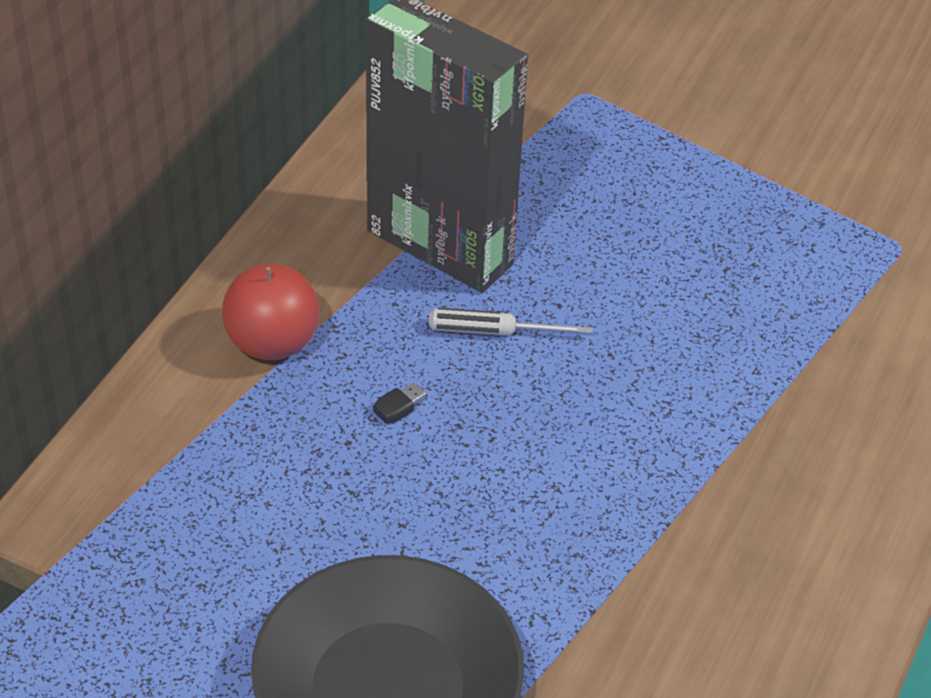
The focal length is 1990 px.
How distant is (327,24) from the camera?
2.050 m

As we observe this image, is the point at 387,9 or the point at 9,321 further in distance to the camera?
the point at 9,321

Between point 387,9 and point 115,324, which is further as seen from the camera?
point 115,324

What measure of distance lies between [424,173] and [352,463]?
196 mm

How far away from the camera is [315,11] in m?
2.009

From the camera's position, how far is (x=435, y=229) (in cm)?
129.1

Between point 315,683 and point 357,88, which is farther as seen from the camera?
point 357,88

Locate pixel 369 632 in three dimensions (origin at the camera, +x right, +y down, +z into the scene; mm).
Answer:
(-54, 159, 1111)

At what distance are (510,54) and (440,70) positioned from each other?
0.142 ft

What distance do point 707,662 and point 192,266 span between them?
0.970 m

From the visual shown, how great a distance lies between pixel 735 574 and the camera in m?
1.153

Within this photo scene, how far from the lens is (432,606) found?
43.94 inches

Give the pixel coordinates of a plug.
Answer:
(398, 403)

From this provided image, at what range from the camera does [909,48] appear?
149.5 centimetres

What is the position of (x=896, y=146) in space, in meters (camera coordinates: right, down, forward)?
(0.308, -0.144, 1.417)

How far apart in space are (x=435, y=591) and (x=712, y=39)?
0.566 m

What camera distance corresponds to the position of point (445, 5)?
1512 millimetres

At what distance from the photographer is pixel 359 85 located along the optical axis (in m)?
1.444
